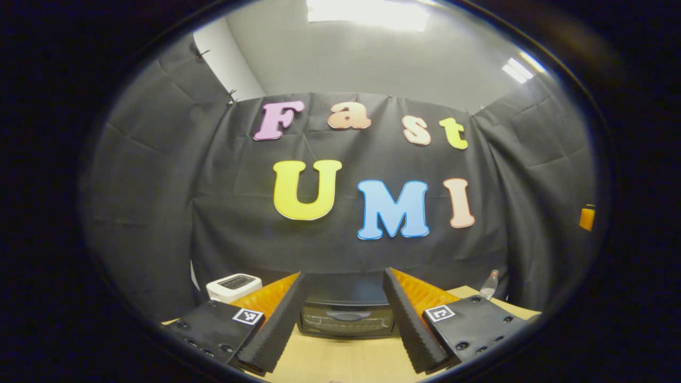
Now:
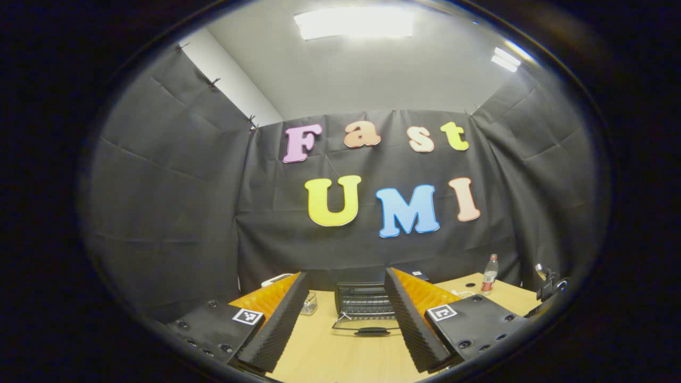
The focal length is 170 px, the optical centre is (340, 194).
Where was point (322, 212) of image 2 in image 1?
[290, 201]
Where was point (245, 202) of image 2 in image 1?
[204, 183]
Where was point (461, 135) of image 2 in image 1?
[460, 133]
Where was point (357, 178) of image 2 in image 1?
[337, 165]
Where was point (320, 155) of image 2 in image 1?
[297, 134]
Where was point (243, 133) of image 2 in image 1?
[218, 106]
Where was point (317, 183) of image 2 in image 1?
[288, 165]
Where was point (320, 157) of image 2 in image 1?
[296, 136]
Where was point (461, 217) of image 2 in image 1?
[453, 223]
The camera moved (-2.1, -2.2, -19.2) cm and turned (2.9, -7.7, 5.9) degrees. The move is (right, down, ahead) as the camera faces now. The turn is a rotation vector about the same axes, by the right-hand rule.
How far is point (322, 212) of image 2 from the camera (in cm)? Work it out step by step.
Match in image 1: (290, 201)
Lens distortion: small
Corrected for the turn = (290, 201) rotated by (-2.9, 7.7, -5.9) degrees = (315, 213)
Disparity in x = 315 - 322 = -7 px, too small to triangulate
Depth by eye ≈ 101.6 cm
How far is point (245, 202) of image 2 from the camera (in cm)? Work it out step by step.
Match in image 1: (204, 183)
Lens distortion: too large to triangulate
Depth by eye ≈ 104.7 cm
